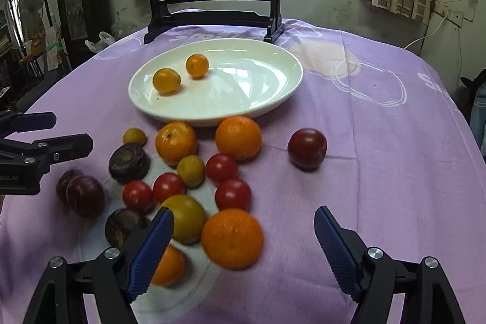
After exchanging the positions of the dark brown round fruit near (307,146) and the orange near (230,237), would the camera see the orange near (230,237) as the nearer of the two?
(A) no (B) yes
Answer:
(A) no
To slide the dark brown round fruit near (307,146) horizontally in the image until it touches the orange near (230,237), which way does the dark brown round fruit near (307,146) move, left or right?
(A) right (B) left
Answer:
(B) left
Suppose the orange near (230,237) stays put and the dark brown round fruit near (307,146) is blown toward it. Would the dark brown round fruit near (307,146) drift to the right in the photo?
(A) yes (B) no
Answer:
(B) no
